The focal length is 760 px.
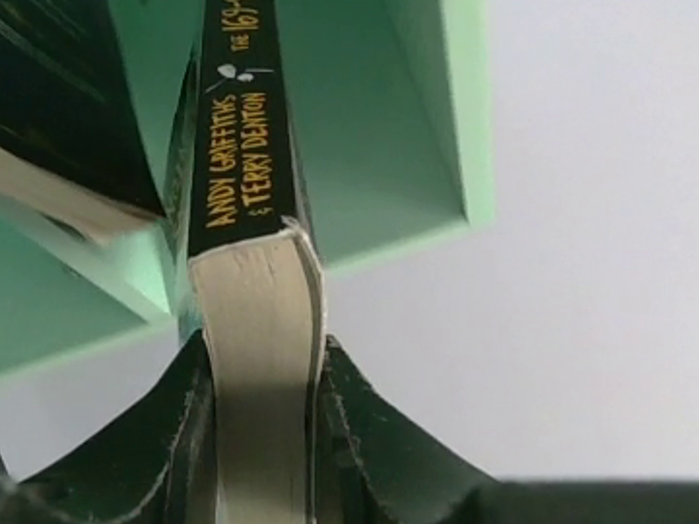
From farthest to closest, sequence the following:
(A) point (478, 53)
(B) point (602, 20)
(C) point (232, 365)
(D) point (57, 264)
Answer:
(B) point (602, 20), (D) point (57, 264), (A) point (478, 53), (C) point (232, 365)

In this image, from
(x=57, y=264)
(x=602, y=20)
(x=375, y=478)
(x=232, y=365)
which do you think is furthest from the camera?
(x=602, y=20)

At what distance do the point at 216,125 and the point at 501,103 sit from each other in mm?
386

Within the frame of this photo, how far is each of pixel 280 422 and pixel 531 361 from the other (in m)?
0.415

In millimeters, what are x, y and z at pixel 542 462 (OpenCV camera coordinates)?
(129, 136, 525)

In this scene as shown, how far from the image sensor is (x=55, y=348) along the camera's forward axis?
360 mm

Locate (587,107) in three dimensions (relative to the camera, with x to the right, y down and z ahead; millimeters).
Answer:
(150, -98, 493)

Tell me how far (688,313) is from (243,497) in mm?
450

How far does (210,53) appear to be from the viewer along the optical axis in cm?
15.6

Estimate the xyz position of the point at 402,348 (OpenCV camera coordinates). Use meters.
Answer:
(0.035, 0.058, 0.514)

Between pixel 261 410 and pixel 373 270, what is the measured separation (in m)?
0.386

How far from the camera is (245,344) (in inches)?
4.62

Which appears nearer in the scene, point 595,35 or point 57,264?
point 57,264

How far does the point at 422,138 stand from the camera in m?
0.360

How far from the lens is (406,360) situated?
1.690 feet

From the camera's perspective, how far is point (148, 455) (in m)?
0.085

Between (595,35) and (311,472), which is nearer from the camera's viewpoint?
(311,472)

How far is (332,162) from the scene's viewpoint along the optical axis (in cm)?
36.7

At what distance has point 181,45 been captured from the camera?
1.343 feet

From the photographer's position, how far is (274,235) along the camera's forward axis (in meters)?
0.110

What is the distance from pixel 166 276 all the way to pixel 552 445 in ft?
0.984

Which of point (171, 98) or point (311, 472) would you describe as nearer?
point (311, 472)

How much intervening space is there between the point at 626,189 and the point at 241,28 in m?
0.387
